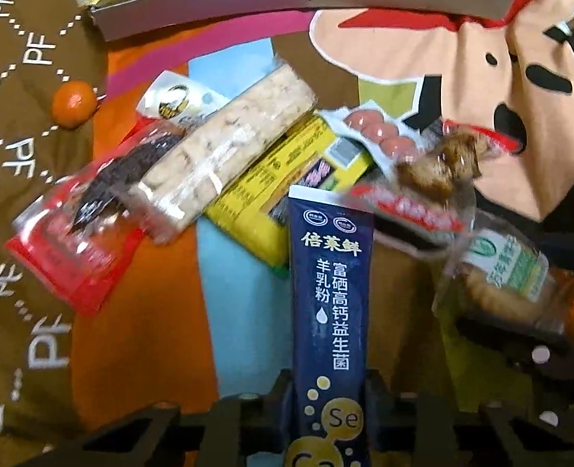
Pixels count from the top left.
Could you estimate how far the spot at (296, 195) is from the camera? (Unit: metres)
0.189 m
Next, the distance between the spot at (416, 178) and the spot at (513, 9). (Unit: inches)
10.5 in
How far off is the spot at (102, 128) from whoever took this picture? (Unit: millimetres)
248 mm
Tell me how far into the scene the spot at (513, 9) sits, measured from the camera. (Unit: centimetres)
29.9 cm
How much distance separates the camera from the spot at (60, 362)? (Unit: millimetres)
153 mm
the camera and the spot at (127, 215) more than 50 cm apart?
no
